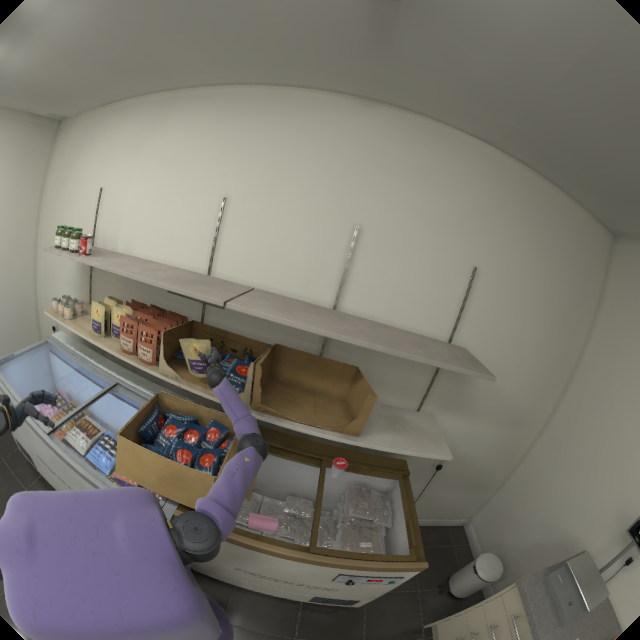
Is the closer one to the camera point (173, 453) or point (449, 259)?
point (173, 453)

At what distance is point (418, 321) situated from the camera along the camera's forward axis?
1189 mm

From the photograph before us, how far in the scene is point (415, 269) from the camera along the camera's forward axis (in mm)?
1127

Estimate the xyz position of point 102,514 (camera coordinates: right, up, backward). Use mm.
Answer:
(-418, -374, -278)

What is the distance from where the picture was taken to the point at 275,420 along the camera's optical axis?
98.3 cm

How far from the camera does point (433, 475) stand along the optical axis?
141.6cm

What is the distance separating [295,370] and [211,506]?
0.846m

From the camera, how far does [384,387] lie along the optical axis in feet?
4.252

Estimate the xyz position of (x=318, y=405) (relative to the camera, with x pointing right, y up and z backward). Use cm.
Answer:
(-0.7, -39.0, -115.6)

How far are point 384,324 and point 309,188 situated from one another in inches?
27.92

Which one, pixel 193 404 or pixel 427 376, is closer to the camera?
pixel 193 404

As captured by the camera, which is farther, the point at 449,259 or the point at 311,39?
the point at 449,259

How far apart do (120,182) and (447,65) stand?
5.795ft

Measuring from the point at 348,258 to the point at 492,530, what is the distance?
2.287 meters

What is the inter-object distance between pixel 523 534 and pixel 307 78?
295.9 cm

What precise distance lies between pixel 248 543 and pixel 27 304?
271.3 centimetres

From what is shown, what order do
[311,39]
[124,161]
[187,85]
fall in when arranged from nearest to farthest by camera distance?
[311,39]
[187,85]
[124,161]

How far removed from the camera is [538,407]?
1.248m

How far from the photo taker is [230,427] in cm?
104.6

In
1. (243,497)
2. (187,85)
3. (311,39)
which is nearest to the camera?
(243,497)

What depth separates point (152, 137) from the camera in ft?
3.413

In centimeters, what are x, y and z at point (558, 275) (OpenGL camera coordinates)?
(134.2, 25.0, -103.1)

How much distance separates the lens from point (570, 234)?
956 mm
